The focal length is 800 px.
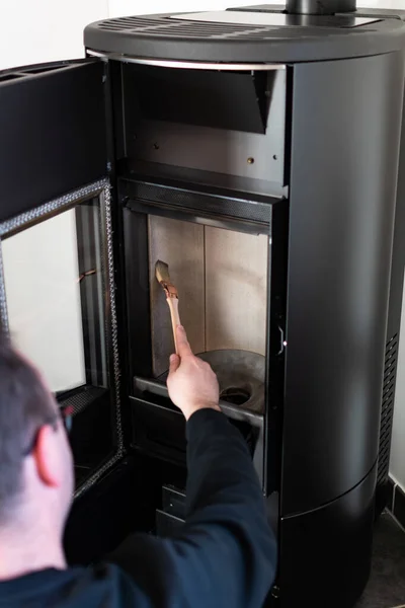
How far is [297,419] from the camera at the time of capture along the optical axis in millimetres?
1251

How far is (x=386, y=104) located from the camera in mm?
1158

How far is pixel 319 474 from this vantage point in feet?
4.32

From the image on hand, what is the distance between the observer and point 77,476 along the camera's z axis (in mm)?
1364

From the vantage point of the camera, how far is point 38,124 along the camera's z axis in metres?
1.06

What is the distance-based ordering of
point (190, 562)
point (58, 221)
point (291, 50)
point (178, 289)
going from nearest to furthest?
point (190, 562) < point (291, 50) < point (58, 221) < point (178, 289)

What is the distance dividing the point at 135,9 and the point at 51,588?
1291mm

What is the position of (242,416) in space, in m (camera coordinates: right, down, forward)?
(0.06, 0.18, 1.29)

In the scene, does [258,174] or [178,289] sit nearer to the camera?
[258,174]

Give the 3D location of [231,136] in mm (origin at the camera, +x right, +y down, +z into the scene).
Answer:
(42, -244, 1166)

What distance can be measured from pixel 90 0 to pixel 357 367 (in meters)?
0.97

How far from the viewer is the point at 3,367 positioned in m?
0.74

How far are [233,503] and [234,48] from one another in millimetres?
580

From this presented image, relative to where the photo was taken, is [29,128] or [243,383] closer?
[29,128]

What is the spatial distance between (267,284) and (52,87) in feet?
1.35

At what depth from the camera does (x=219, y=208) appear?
1.19 meters

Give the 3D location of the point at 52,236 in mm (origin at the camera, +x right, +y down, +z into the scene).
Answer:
(-235, -105, 1253)

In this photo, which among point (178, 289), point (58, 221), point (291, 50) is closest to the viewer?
point (291, 50)

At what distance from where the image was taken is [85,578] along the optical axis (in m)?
0.76

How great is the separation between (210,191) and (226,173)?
0.11 ft

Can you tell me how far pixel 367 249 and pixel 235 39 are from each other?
0.37 meters

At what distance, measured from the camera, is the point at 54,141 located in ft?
3.61

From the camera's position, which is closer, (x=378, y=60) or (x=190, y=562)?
(x=190, y=562)
